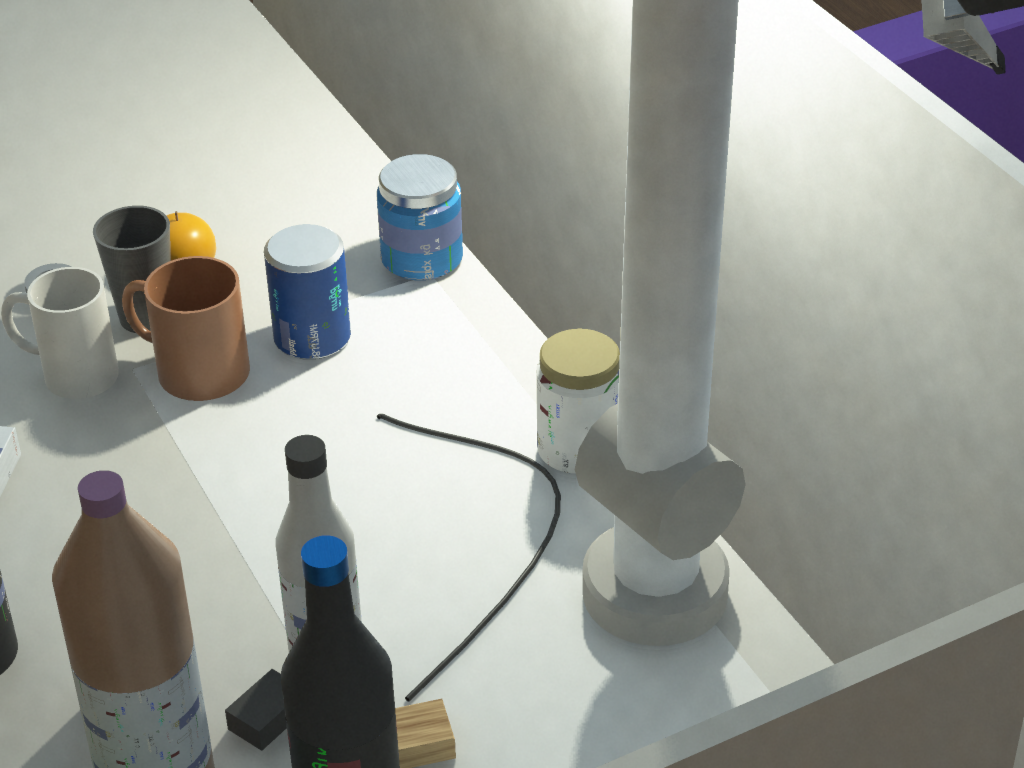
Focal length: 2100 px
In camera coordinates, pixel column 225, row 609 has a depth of 5.7 feet.
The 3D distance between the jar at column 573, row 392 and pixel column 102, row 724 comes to 1.7 feet.
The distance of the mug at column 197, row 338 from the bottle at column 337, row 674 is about 1.9 feet.
